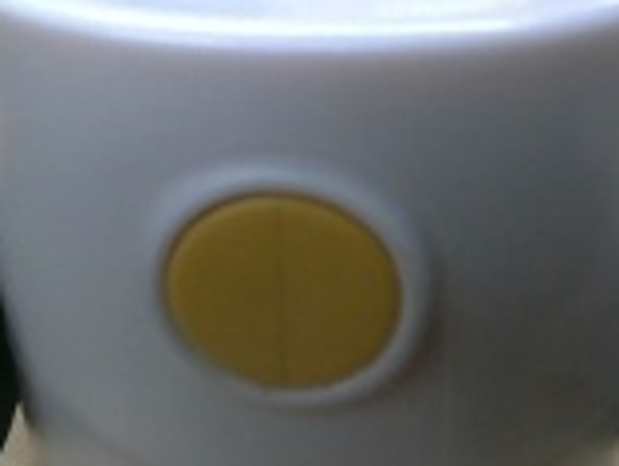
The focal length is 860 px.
How far away from the viewer does the jar at (341, 183) sit? Answer in m. No need to be exact. Number only.
0.04
At what distance from the camera does the point at (593, 57) appear? Answer in m. No need to be exact. Number only.
0.04
What's the z-distance of the point at (459, 148) from the camera? Answer in m. No need to be exact. Number only.
0.04
Could you estimate how far the point at (400, 211) is from the camera? Answer in m. No need to be exact. Number only.
0.04
How far is the point at (459, 92) from where the picture was taken? Answer in m. No need to be exact. Number only.
0.04
So is the point at (96, 349) further from the camera than 0.04 metres, would you say? Return a boolean.
true
Along the viewing direction, how far away is the point at (538, 116)? Answer in m. No need to be exact. Number only.
0.04
